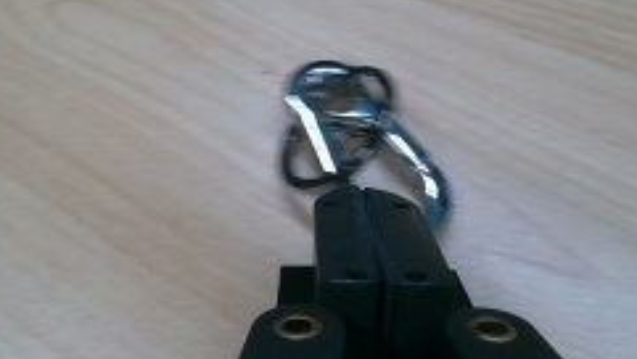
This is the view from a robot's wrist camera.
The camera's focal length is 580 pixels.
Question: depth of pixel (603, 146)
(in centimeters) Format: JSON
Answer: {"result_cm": 11.9}

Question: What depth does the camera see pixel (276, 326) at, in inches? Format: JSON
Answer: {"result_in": 2.8}

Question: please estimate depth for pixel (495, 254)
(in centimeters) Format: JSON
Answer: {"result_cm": 11.0}

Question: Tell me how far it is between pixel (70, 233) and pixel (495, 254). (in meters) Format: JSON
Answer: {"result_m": 0.089}

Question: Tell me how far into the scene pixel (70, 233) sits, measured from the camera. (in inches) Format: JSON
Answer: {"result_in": 4.9}

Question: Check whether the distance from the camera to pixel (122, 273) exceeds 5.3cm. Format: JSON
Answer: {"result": true}

